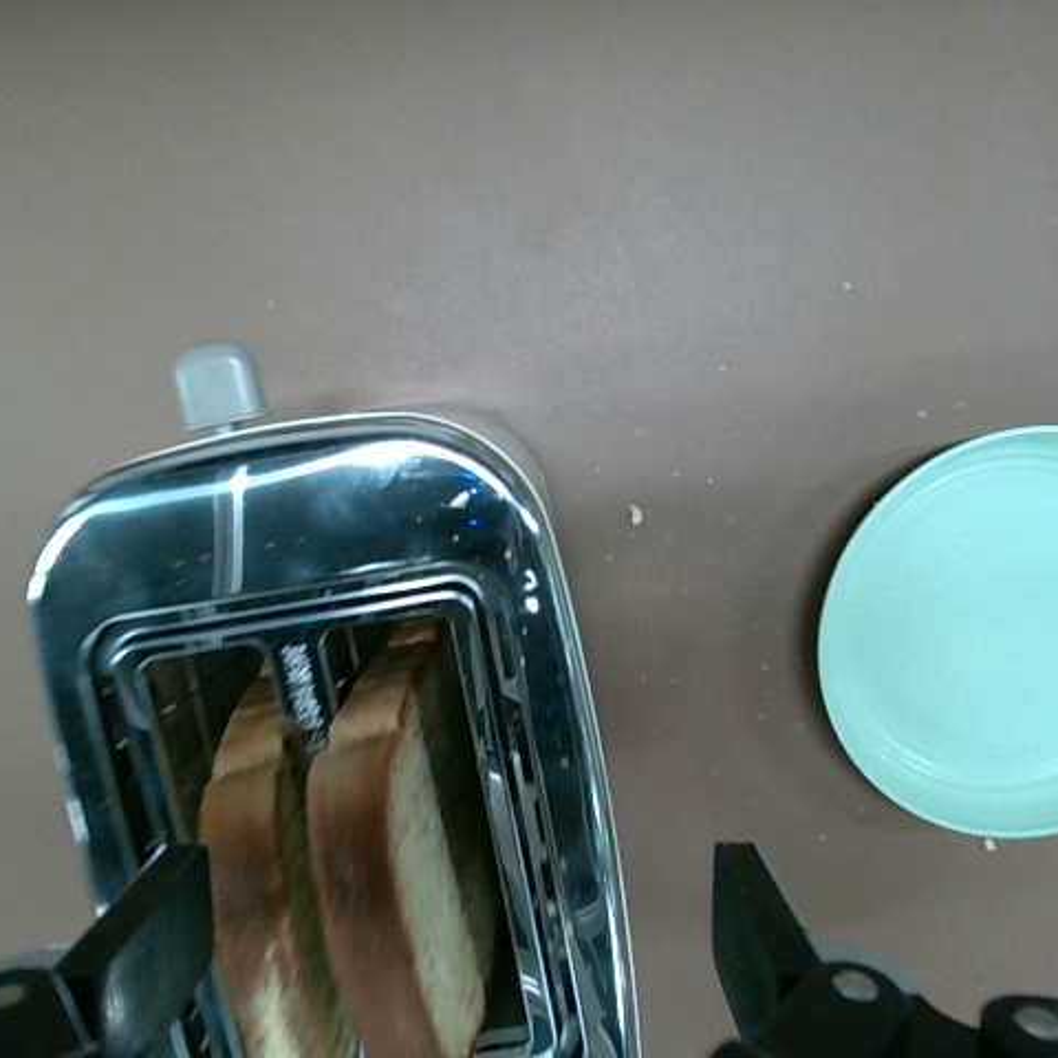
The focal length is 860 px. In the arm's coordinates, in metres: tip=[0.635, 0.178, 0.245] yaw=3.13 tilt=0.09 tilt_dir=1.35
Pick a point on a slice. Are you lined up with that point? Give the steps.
Slice: at (402, 843)
Where the gripper would land: (486, 714)
Error right in the picture ≈ -0.020 m
Error up in the picture ≈ -0.020 m
Picture right, in the arm's axes = (cos(yaw), sin(yaw)) = (cos(3.13), sin(3.13)) = (-1.000, 0.012)
Picture up, in the arm's axes = (-sin(yaw), cos(yaw)) = (-0.012, -1.000)
Move = error right · picture right + error up · picture up = -0.020 · (-1.000, 0.012) + (-0.020) · (-0.012, -1.000) = (0.020, 0.020) m
New position = tip + move = (0.635, 0.178) + (0.020, 0.020) = (0.655, 0.198) m
Length of the move = √(0.020² + 0.020²) = 0.028 m
Lined up (within 0.02 m)? 0.028 ≥ 0.02, so no
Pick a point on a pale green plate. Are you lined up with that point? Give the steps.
Pale green plate: at (1019, 622)
Where the gripper would land: (486, 714)
Error right in the picture ≈ 0.249 m
Error up in the picture ≈ -0.029 m, ignoring height (the point only appears above the landing spot because of the viewpoint)
Picture right, in the arm's axes = (cos(yaw), sin(yaw)) = (cos(3.13), sin(3.13)) = (-1.000, 0.012)
Picture up, in the arm's axes = (-sin(yaw), cos(yaw)) = (-0.012, -1.000)
Move = error right · picture right + error up · picture up = 0.249 · (-1.000, 0.012) + (-0.029) · (-0.012, -1.000) = (-0.249, 0.032) m
New position = tip + move = (0.635, 0.178) + (-0.249, 0.032) = (0.386, 0.210) m
Length of the move = √((-0.249)² + 0.032²) = 0.251 m
Lined up (within 0.02 m)? 0.251 ≥ 0.02, so no
